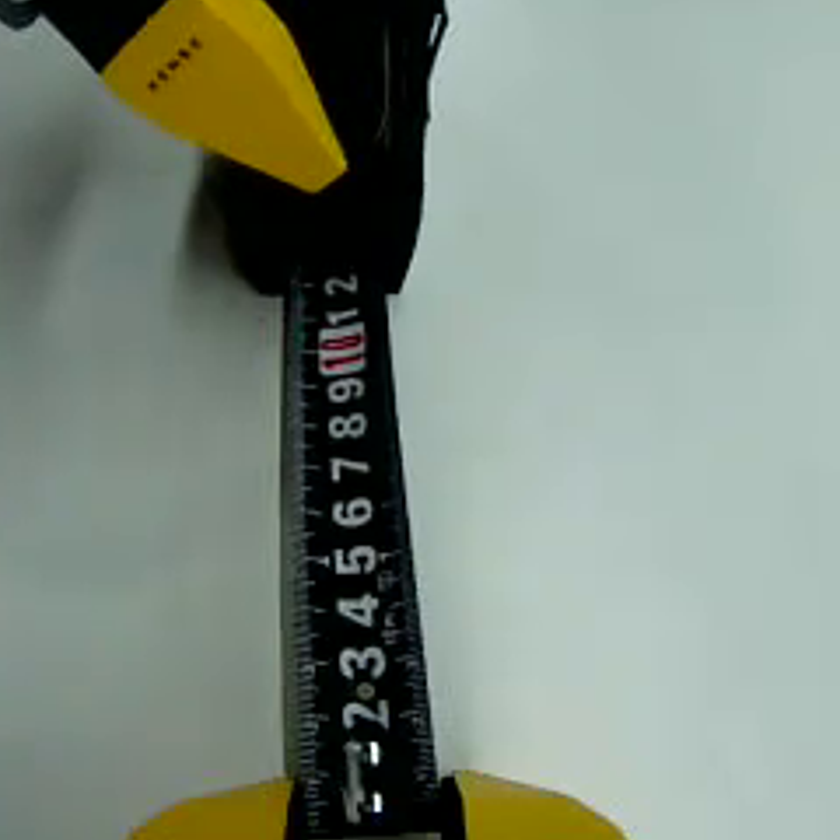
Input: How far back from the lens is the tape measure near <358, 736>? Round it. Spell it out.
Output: twelve centimetres
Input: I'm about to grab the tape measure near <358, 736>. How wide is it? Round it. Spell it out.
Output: two centimetres
